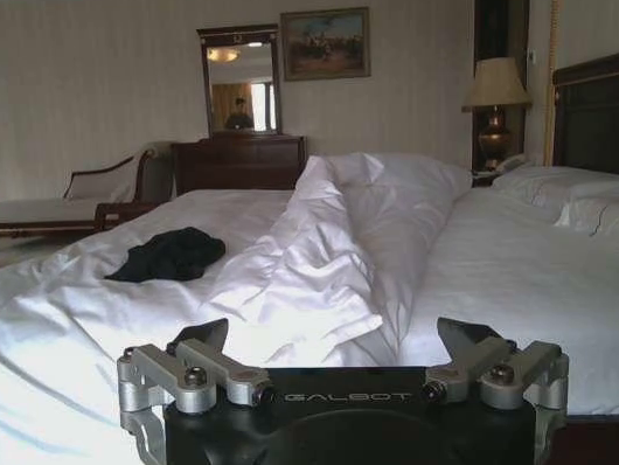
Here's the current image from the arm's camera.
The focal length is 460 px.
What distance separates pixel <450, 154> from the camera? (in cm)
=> About 430.4 cm.
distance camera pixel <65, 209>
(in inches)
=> Estimated at 154.6 in.
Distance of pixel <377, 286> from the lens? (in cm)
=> Around 90.7 cm.
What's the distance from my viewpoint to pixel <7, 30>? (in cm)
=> Close to 427.1 cm.
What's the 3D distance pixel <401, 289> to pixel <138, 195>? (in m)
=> Estimated: 3.328 m.
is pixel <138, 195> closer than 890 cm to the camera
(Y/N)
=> Y.
